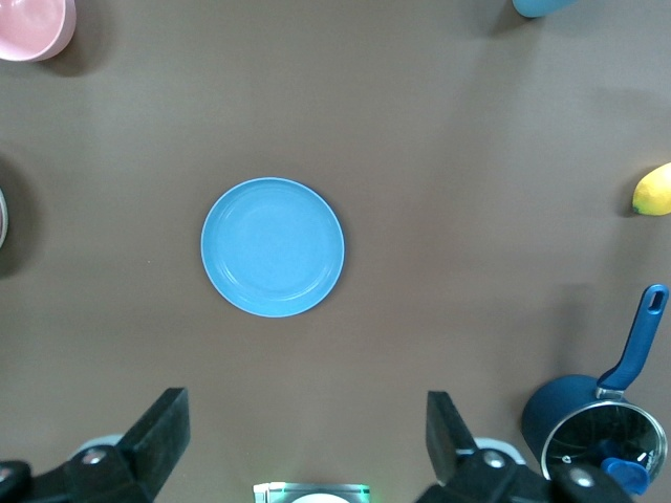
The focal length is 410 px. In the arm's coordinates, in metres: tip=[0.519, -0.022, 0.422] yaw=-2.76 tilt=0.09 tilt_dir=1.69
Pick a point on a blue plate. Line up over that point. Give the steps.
Blue plate: at (271, 241)
Where the gripper would land: (334, 235)
Offset right in the picture ≈ -0.091 m
Offset up in the picture ≈ -0.010 m
Picture right, in the arm's axes = (cos(yaw), sin(yaw)) = (cos(-2.76), sin(-2.76)) = (-0.928, -0.372)
Picture up, in the arm's axes = (-sin(yaw), cos(yaw)) = (0.372, -0.928)
Move = offset right × picture right + offset up × picture up = -0.091 × (-0.928, -0.372) + (-0.010) × (0.372, -0.928) = (0.081, 0.043) m
Target = tip + move = (0.519, -0.022) + (0.081, 0.043) = (0.600, 0.021) m
Distance to move = √(0.081² + 0.043²) = 0.092 m
Lined up before moving (within 0.02 m)? 0.092 ≥ 0.02, so no
